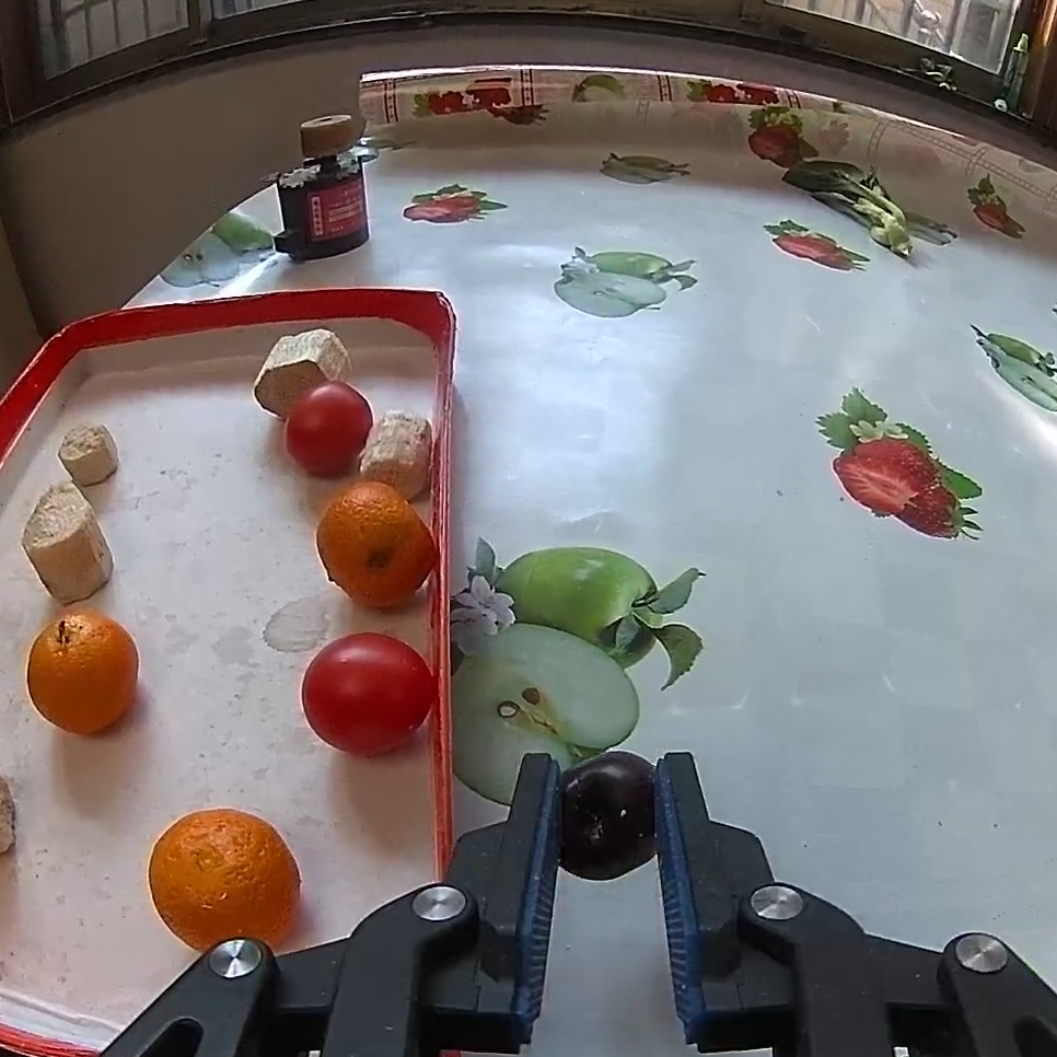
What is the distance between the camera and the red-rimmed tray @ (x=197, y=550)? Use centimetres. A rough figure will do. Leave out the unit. 20
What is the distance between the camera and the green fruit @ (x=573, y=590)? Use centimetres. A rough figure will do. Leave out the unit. 22
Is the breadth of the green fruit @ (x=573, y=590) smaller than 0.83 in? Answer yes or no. no
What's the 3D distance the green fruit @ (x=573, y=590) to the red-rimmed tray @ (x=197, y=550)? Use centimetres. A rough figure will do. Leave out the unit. 13
